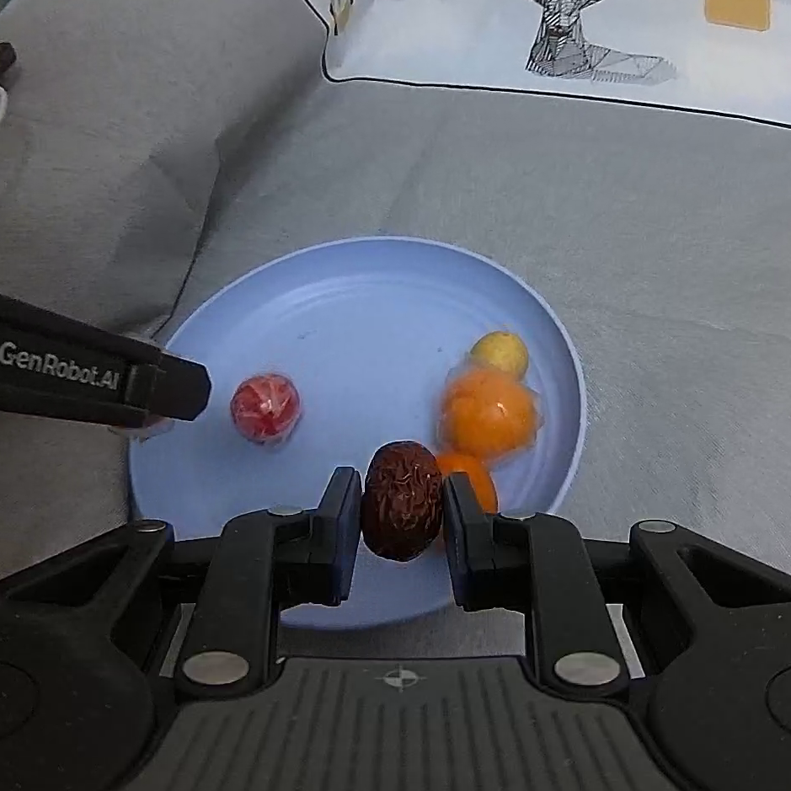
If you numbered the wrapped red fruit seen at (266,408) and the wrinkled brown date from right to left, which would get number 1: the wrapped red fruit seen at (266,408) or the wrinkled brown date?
the wrinkled brown date

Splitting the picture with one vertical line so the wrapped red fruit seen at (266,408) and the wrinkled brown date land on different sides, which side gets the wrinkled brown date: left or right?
right

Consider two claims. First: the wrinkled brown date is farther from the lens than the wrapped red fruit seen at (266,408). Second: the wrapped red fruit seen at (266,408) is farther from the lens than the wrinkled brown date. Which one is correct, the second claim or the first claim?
the second claim

